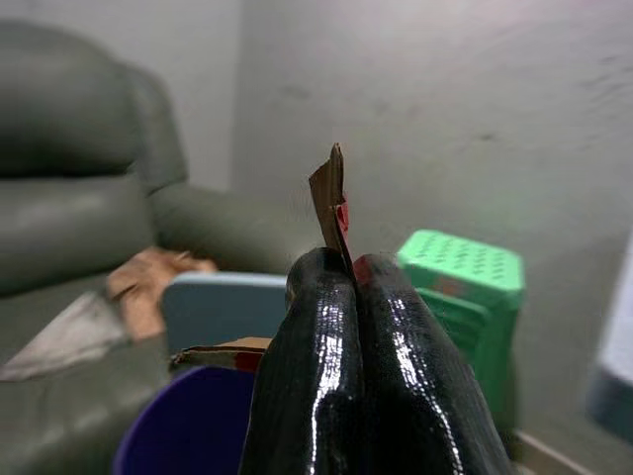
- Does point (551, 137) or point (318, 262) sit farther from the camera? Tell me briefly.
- Probably point (551, 137).
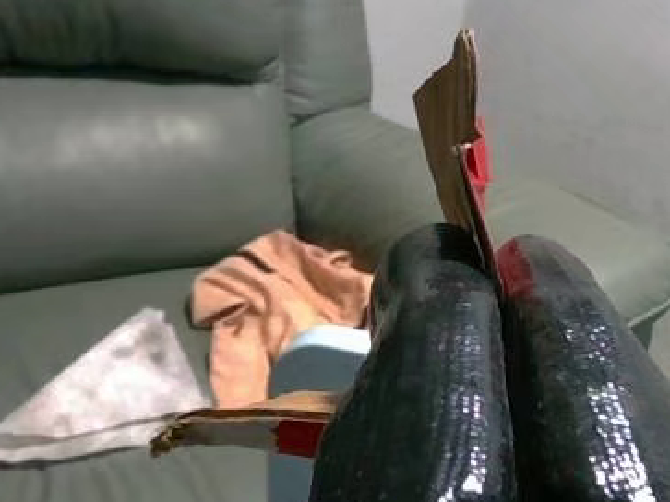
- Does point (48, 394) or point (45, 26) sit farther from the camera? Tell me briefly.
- Probably point (45, 26).
